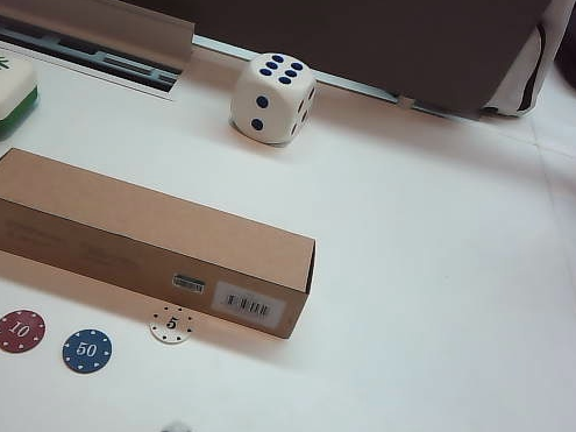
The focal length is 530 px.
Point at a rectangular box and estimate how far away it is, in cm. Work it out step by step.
Position in the image: (191, 255)
Opposite edges: (125, 287), (155, 191)
Size in pixels = sqrt((155 - 125)^2 + (287 - 191)^2) = 101 px
True size: about 9.0 cm
Distance from the camera = focal length * true size / size in pixels = 530 * 9.0 / 101 = 47.2 cm
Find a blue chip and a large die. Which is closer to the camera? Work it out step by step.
Blue chip: at (87, 348), depth: about 43.2 cm
Large die: at (274, 90), depth: about 61.2 cm
Comparison: 43.2 < 61.2
Answer: blue chip
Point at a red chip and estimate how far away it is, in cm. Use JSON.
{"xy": [21, 328], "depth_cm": 43.5}
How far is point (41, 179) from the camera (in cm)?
46.2
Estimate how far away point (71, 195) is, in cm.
45.6
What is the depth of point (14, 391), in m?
0.400
